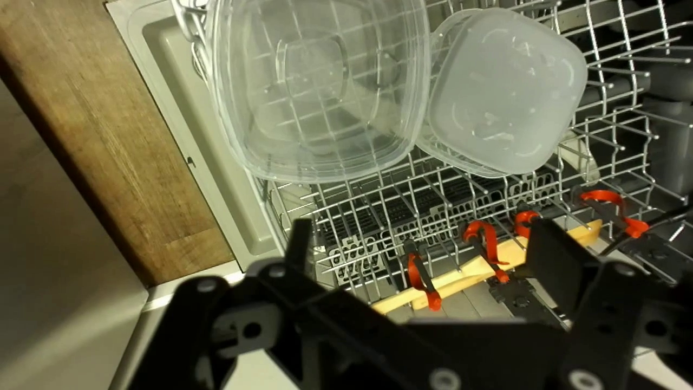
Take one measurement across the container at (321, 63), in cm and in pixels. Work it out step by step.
Actual size ≈ 17.5 cm
Edges: (211, 91), (428, 91)
Size in pixels = 428 - 211 = 217 px
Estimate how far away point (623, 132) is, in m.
0.556
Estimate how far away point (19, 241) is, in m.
0.681
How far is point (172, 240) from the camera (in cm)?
105.8
